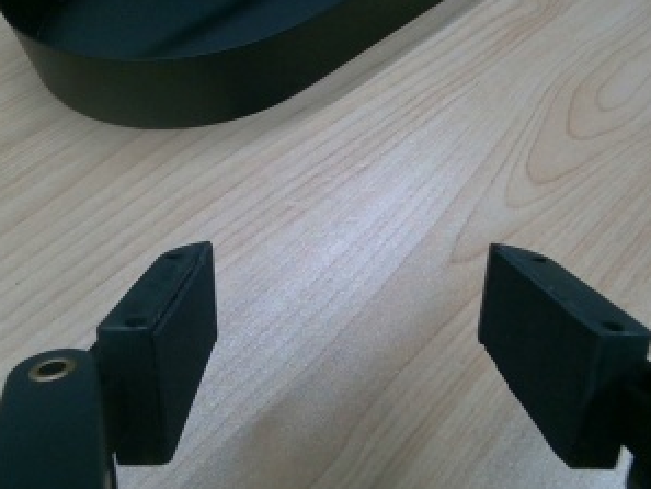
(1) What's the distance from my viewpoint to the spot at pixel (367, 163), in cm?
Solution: 17.4 centimetres.
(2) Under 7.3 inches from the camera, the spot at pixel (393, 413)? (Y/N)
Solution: Y.
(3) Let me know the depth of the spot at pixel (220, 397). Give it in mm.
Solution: 125 millimetres.
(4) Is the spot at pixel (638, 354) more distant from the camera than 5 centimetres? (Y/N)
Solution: Y.
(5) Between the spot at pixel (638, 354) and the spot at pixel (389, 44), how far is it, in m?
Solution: 0.182 metres.
